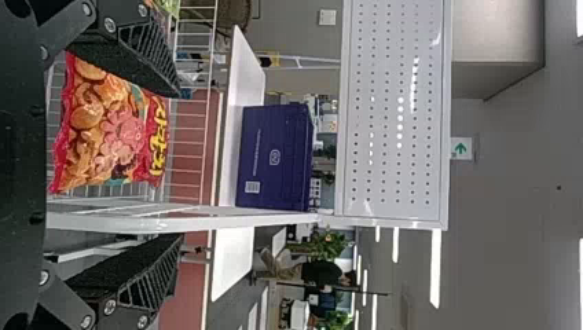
Find how much deeper the spot at (271, 191) is than the spot at (388, 50) in this image.
Answer:
Roughly 85cm farther from the camera.
What depth does the camera see the spot at (486, 299) at?
Answer:
It's roughly 262cm from the lens.
How far is the spot at (508, 44) located from the spot at (271, 191)?
Answer:
I'd say 203cm.
